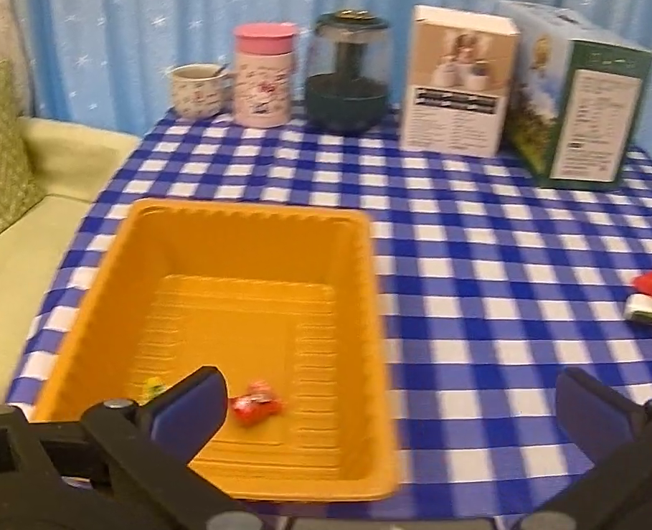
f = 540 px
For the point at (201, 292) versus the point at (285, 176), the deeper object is the point at (285, 176).
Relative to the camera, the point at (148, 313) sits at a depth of 435 millimetres.
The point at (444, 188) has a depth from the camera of 627 millimetres.
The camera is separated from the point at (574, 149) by 610 millimetres.
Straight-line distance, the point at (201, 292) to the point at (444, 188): 321 millimetres.
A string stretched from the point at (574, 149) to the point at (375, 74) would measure 296 millimetres.
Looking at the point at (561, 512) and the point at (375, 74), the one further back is the point at (375, 74).
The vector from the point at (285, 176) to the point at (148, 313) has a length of 262 millimetres.
